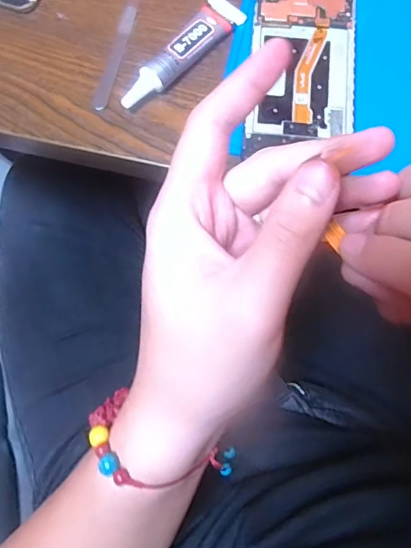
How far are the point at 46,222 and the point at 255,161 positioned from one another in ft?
1.35

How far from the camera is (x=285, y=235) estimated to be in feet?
0.54

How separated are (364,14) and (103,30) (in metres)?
0.18

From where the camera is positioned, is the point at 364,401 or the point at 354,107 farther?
the point at 364,401

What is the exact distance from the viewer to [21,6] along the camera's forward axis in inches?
12.25

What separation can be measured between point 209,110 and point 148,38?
0.16m

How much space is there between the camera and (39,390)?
0.52 meters

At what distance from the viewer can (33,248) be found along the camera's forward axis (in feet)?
1.80

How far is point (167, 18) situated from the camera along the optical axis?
31.0 centimetres

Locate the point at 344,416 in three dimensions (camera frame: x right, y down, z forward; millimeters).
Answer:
(112, 109, 397)

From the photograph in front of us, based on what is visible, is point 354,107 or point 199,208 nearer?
point 199,208

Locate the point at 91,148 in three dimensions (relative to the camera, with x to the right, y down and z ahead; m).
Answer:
(-0.074, -0.085, 0.303)

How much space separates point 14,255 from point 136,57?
1.059 ft

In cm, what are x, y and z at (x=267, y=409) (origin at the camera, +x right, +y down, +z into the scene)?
(4.8, 9.8, 37.8)

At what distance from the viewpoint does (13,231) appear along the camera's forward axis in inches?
21.84

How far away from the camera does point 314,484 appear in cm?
32.4

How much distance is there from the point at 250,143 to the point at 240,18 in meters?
0.09

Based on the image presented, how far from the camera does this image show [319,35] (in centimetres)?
29.6

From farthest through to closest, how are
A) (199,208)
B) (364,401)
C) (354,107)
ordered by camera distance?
(364,401) > (354,107) > (199,208)

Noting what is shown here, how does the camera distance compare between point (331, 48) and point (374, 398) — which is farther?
point (374, 398)

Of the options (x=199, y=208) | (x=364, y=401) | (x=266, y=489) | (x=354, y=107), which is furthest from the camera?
(x=364, y=401)

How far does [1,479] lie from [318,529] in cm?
41.5

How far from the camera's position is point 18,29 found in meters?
0.31
